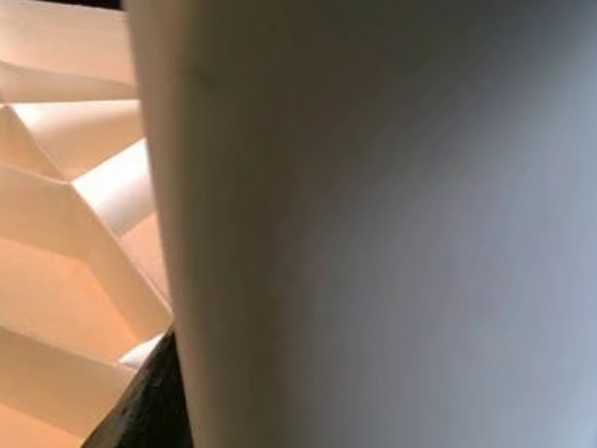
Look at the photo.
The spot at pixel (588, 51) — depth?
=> 4.2 cm.
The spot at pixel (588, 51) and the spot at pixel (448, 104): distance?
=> 1.0 cm.
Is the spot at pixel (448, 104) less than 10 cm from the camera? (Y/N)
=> Y.
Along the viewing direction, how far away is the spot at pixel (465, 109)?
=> 4.4 cm.
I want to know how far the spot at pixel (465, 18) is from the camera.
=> 4.2 cm.
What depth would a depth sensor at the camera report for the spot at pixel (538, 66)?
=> 4.3 cm.
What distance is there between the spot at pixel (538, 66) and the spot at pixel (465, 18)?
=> 0.6 cm.
